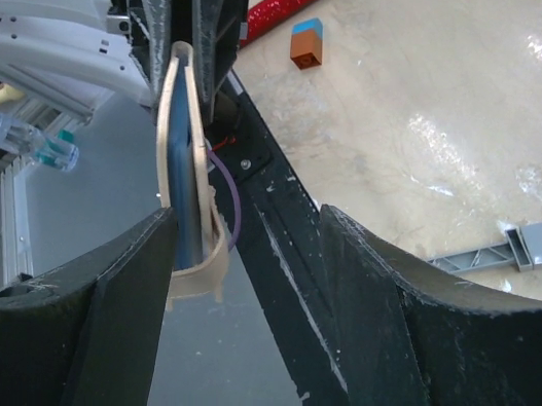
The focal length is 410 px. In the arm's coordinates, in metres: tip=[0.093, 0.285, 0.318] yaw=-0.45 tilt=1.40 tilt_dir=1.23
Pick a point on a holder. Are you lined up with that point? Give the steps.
Holder: at (181, 170)
Spot straight below the gripper: (421, 312)
Offset right in the image ≈ -0.010 m
Offset up in the image ≈ 0.010 m
Image right, in the arm's axes = (cos(yaw), sin(yaw)) = (cos(-0.45), sin(-0.45)) = (0.900, -0.435)
Image up, in the arm's axes = (-sin(yaw), cos(yaw)) = (0.435, 0.900)
Move = offset right × image right + offset up × image up = -0.010 × (0.900, -0.435) + 0.010 × (0.435, 0.900) = (-0.005, 0.013) m
New position = tip + move = (0.093, 0.285) + (-0.005, 0.013) = (0.088, 0.298) m
Length of the move = √((-0.005)² + 0.013²) = 0.014 m
Lined up (within 0.02 m)? 0.014 < 0.02, so yes
